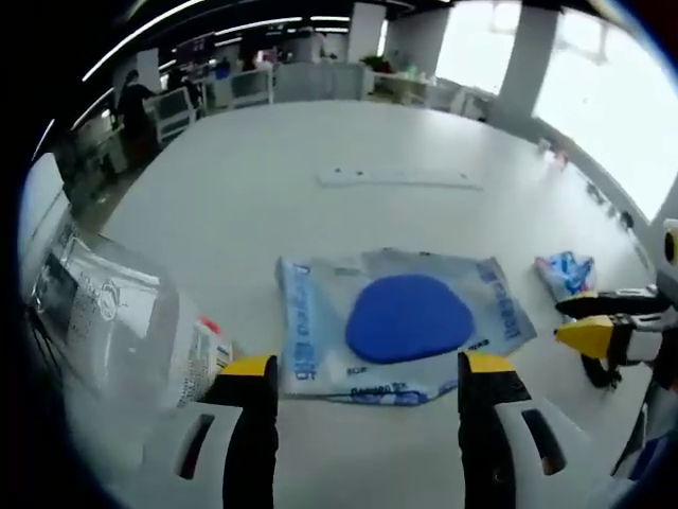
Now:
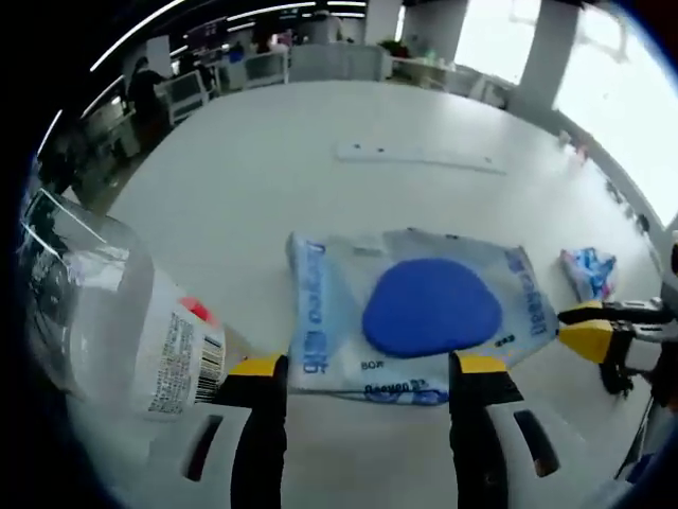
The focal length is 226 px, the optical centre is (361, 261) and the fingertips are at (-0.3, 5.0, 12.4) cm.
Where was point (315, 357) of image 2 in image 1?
[304, 365]
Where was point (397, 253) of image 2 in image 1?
[374, 272]
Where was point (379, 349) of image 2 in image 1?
[362, 357]
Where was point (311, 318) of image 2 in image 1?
[300, 331]
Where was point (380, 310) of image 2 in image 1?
[361, 323]
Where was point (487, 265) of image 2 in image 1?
[459, 278]
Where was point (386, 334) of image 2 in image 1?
[367, 344]
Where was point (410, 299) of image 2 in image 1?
[387, 312]
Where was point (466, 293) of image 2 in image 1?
[439, 304]
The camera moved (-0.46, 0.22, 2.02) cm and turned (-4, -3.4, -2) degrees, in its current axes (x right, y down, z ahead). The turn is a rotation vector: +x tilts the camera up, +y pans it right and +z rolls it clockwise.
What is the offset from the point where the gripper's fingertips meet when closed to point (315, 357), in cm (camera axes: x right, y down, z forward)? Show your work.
Match in image 1: (304, 365)
Lens distortion: too large to triangulate
Depth by eye ≈ 12.6 cm
Right of the camera ≈ -2.8 cm
Down from the camera ≈ 5.8 cm
Offset = (right, down, depth) - fingertips = (-2.8, 5.8, 12.6) - (-0.3, 5.0, 12.4) = (-2.5, 0.8, 0.2) cm
Would closing now pinch that exact spot? maybe
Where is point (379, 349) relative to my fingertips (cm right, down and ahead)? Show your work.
Match in image 1: (362, 357)
Lens distortion: too large to triangulate
Depth by eye ≈ 13.7 cm
Right of the camera ≈ 1.2 cm
Down from the camera ≈ 5.7 cm
Offset = (right, down, depth) - fingertips = (1.2, 5.7, 13.7) - (-0.3, 5.0, 12.4) = (1.5, 0.7, 1.3) cm
Would closing now pinch that exact spot? maybe
